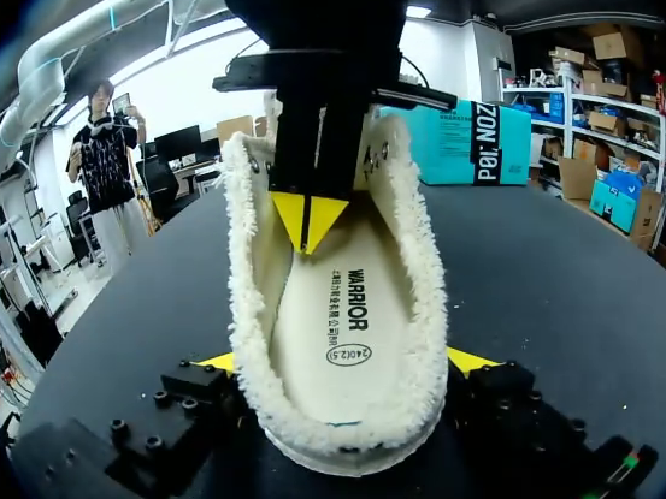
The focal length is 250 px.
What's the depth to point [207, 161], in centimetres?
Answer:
~237.6 cm
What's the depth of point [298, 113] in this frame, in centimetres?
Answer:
~11.7 cm
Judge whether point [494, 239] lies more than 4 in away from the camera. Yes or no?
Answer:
yes
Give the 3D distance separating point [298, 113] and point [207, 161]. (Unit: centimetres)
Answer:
~276.8 cm
